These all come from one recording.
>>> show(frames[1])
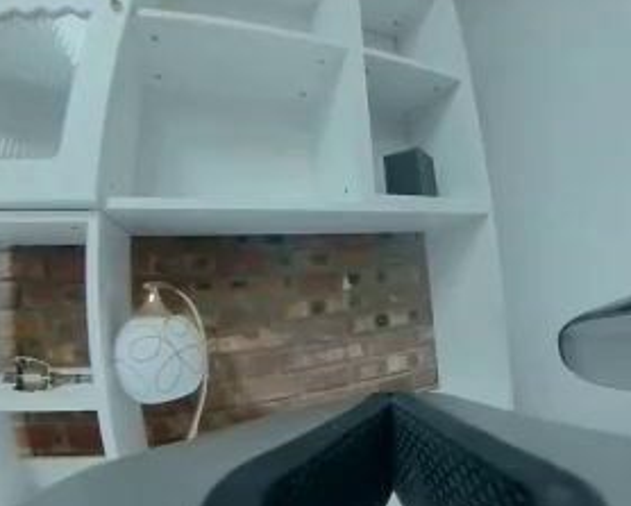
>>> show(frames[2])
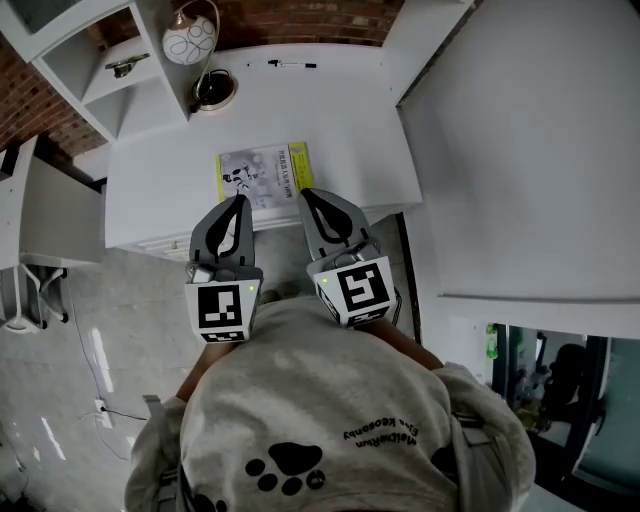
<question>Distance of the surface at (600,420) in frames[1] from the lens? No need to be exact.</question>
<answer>671 millimetres</answer>
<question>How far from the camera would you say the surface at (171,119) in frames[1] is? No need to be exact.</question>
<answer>704 millimetres</answer>
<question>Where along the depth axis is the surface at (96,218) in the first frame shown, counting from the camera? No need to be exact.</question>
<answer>432 millimetres</answer>
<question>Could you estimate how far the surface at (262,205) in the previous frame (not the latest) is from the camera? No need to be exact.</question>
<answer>505 millimetres</answer>
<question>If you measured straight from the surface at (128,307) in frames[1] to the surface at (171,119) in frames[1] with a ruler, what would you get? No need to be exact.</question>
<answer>396 millimetres</answer>
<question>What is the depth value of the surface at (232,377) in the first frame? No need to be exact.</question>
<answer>755 millimetres</answer>
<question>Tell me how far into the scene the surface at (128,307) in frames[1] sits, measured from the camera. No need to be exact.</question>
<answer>601 millimetres</answer>
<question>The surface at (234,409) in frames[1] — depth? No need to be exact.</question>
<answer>747 millimetres</answer>
